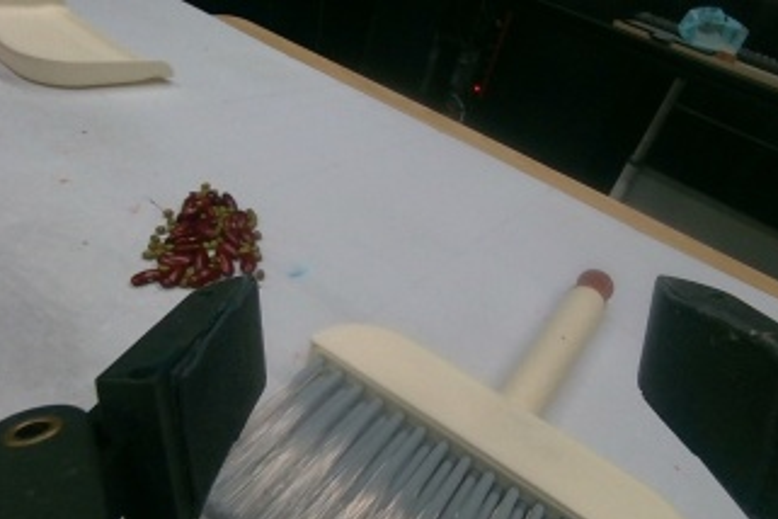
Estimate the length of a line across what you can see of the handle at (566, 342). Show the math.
True size ≈ 2.1 cm
Edges: (545, 328), (579, 351)
Size in pixels = √((579 − 545)² + (351 − 328)²) = 41 px
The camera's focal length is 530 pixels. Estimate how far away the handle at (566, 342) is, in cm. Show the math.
Distance = focal length × true size ÷ size in pixels = 530 × 2.1 ÷ 41 = 27.1 cm
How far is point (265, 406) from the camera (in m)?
0.20
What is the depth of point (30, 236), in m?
0.24
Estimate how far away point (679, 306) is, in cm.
8.5
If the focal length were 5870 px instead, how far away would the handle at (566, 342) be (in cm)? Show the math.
Distance = focal length × true size ÷ size in pixels = 5870 × 2.1 ÷ 41 = 300.7 cm
